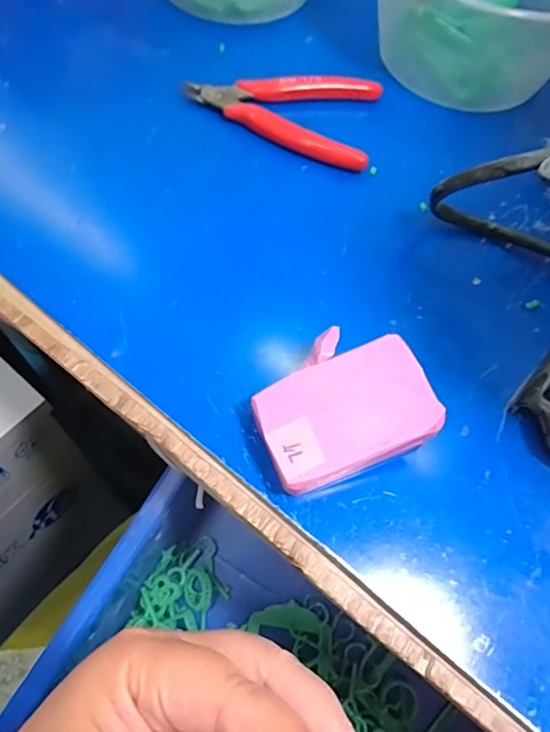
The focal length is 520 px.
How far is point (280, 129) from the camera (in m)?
0.328
